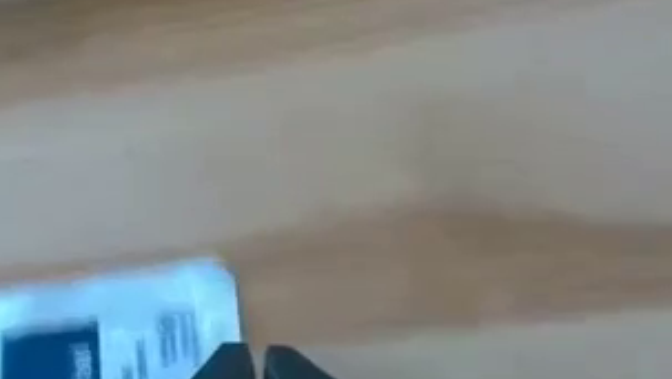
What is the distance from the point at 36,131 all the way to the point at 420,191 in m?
0.073

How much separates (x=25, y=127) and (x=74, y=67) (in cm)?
1.6

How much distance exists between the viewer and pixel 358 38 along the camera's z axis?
0.446ft

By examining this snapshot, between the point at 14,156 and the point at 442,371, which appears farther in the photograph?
the point at 14,156

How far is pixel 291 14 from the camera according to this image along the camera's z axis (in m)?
0.140

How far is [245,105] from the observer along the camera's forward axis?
0.433ft

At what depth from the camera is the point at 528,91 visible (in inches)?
5.06

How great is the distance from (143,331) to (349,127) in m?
0.050

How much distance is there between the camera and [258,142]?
0.128 metres

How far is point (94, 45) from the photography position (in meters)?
0.141

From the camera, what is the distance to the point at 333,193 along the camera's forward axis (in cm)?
12.3

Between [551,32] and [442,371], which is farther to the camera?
[551,32]

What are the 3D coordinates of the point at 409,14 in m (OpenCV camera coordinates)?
(0.012, -0.031, 0.137)

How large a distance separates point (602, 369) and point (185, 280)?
0.064m

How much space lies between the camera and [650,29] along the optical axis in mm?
132

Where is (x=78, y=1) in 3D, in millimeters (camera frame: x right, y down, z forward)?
(-53, -39, 146)

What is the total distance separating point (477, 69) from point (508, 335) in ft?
0.152

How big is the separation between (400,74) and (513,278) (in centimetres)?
4.1

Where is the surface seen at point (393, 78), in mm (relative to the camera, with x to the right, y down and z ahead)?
(9, -19, 132)

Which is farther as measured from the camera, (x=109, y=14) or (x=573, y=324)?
(x=109, y=14)

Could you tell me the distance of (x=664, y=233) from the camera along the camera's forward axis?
11.7cm
